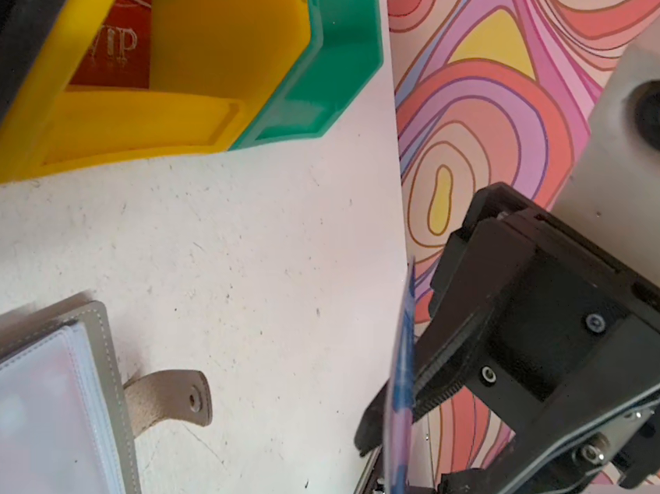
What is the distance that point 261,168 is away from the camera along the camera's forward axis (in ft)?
1.142

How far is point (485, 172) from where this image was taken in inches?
28.22

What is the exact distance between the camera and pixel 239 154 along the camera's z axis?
0.323 m

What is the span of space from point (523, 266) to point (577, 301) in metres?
0.022

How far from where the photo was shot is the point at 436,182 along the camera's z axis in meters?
0.744

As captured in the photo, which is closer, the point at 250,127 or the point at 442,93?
the point at 250,127

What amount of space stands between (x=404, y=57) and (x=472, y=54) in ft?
0.308

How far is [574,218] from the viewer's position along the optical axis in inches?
7.02

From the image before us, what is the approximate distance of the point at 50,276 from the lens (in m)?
0.198

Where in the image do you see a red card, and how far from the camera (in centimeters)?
[118, 34], 22.4 centimeters

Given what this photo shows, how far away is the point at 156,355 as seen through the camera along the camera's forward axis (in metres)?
0.248

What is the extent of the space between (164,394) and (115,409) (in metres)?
0.021

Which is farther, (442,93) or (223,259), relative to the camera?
(442,93)

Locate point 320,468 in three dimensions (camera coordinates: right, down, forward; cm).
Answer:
(-0.6, 16.8, 42.0)

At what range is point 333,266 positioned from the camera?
0.460 meters

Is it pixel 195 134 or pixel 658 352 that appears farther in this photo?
pixel 195 134

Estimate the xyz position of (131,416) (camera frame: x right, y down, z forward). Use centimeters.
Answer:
(-8.3, 6.8, 23.0)

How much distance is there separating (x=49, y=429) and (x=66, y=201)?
0.252ft
